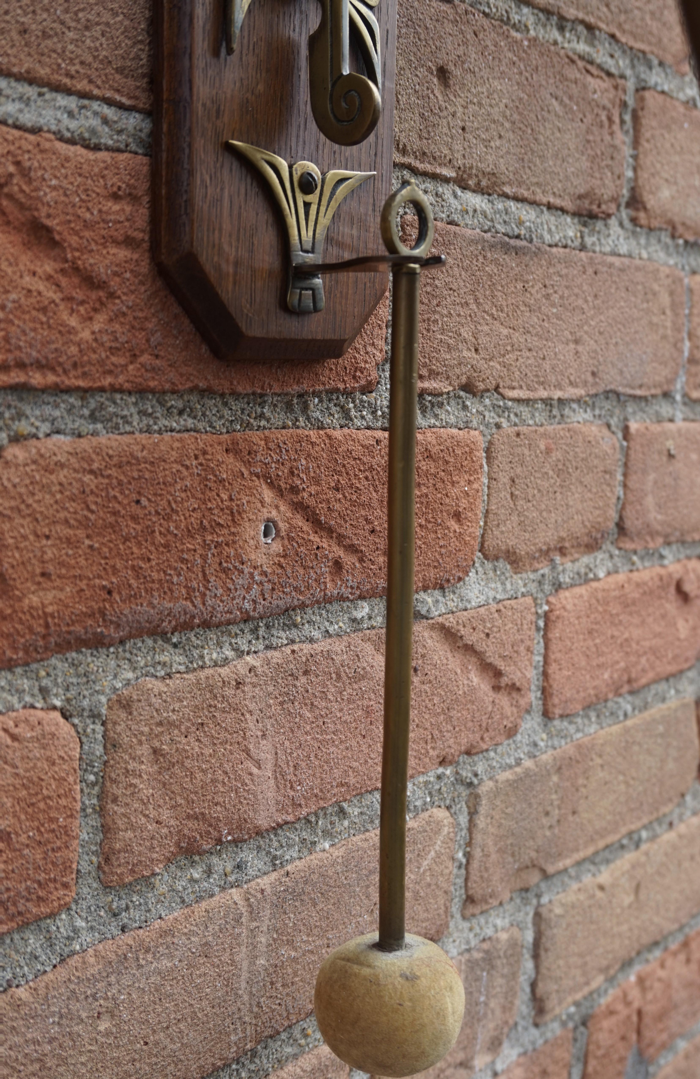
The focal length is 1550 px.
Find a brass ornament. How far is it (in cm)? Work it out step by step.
Pixel: (302, 215)
Endpoints: (295, 163), (317, 310)
Size in the image = √((317 − 295)² + (310 − 163)²) = 149 px
Actual size ≈ 4.8 cm
Depth = focal length × actual size / size in the image = 1550 × 4.8 / 149 = 49.9 cm
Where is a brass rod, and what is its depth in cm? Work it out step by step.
Pixel: (400, 599)
Endpoints: (389, 950), (411, 264)
Size in the image = √((411 − 389)² + (950 − 264)²) = 686 px
Actual size ≈ 21.1 cm
Depth = focal length × actual size / size in the image = 1550 × 21.1 / 686 = 47.7 cm
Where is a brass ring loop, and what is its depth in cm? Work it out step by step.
Pixel: (391, 222)
Endpoints: (405, 183), (409, 254)
Size in the image = √((409 − 405)² + (254 − 183)²) = 71 px
Actual size ≈ 2.1 cm
Depth = focal length × actual size / size in the image = 1550 × 2.1 / 71 = 45.8 cm
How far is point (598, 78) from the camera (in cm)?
66.7
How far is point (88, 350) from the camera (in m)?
0.47
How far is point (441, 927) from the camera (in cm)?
63.6
